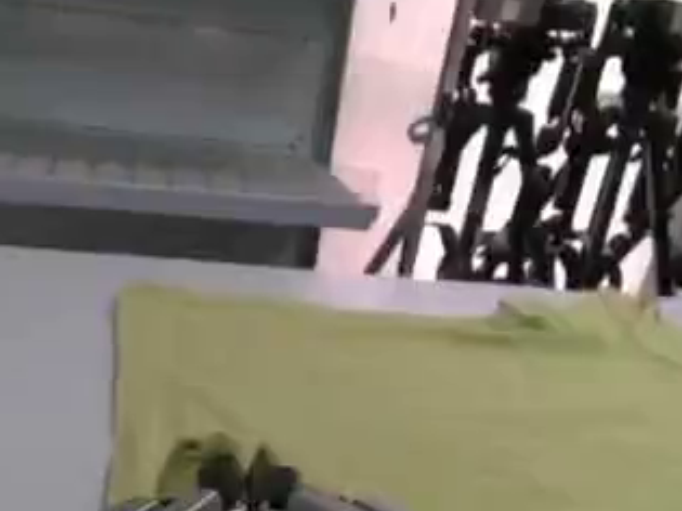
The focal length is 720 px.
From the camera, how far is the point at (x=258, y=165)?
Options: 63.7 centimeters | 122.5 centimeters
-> 122.5 centimeters
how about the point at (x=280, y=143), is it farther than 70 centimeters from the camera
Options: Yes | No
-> Yes
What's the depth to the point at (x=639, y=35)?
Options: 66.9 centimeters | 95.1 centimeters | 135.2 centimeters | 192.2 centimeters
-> 135.2 centimeters
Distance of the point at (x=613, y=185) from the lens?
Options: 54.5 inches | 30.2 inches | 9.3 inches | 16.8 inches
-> 54.5 inches
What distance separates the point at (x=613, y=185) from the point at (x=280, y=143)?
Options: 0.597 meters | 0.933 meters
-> 0.597 meters
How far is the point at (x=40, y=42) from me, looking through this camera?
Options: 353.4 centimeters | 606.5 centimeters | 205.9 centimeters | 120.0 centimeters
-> 120.0 centimeters
